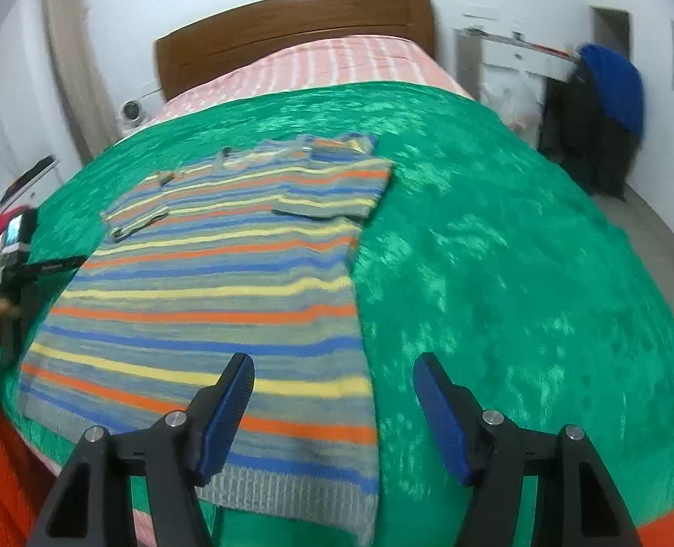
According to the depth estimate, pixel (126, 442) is 6.1 cm from the camera.
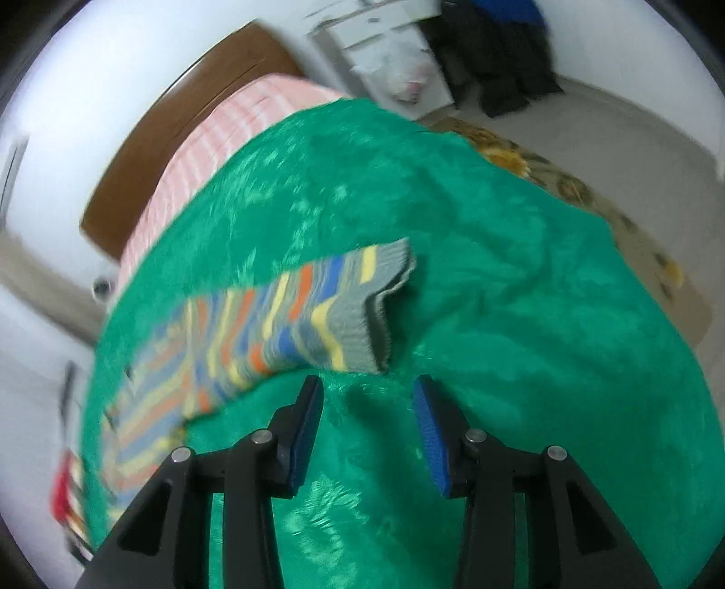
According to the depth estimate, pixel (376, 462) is 12.0 cm from the camera.
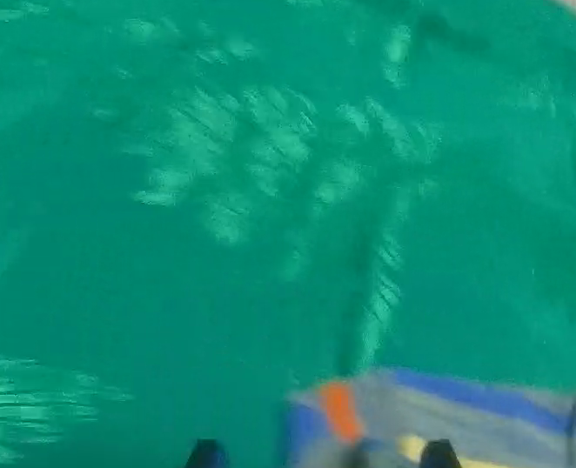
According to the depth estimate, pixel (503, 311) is 21.8 cm from the camera.
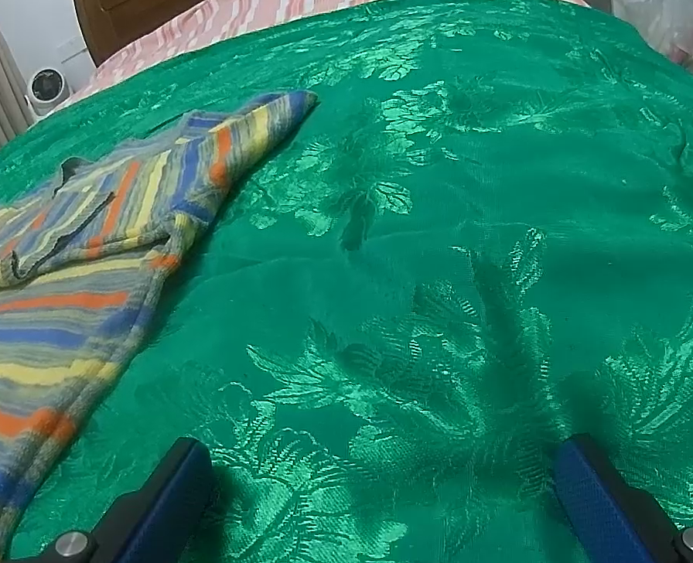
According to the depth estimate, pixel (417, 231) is 16.5 cm from the camera.
